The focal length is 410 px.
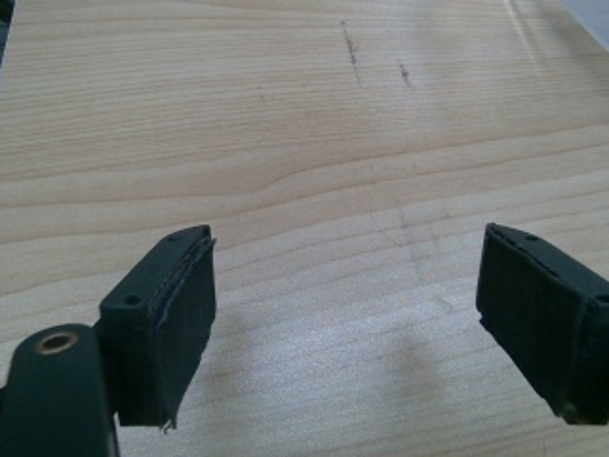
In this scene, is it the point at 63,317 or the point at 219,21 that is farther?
the point at 219,21

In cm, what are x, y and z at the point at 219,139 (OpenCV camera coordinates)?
(-3.3, -3.5, 16.2)

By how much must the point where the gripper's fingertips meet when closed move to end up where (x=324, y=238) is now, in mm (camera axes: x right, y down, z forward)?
(-3, -4, 31)

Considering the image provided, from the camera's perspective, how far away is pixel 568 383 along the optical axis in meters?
0.072

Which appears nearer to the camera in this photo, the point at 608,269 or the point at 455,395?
the point at 455,395

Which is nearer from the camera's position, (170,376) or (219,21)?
(170,376)

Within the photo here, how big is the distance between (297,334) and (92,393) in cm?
7.8

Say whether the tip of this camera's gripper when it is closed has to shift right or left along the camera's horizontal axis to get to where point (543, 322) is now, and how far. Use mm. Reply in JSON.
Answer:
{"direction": "right", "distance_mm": 35}

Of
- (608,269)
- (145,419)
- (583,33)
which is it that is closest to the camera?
(145,419)

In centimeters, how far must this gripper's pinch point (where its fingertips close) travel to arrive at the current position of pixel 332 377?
3.8

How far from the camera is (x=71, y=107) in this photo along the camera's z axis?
0.541 feet

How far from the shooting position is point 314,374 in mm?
123

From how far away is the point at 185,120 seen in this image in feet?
0.542

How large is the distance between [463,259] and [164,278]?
0.105 metres

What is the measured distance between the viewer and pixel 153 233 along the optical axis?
0.141 meters

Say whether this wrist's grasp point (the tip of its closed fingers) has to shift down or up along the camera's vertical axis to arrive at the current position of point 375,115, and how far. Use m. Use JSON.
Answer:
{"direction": "up", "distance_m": 0.055}

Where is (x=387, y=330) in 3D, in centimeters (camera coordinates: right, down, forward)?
(2.6, 3.2, 13.0)

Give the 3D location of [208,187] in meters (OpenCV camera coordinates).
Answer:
(-0.035, -0.015, 0.151)

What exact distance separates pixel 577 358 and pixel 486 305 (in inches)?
1.06

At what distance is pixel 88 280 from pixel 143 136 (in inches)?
2.38

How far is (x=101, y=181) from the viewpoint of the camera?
0.492 feet

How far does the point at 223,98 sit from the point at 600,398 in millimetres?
157

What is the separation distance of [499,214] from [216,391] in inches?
4.54

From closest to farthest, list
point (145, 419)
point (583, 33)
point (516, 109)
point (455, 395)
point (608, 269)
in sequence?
point (145, 419), point (455, 395), point (608, 269), point (516, 109), point (583, 33)

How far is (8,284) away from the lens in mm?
130

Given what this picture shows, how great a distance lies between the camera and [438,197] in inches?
6.06

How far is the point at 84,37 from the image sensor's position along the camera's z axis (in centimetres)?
18.4
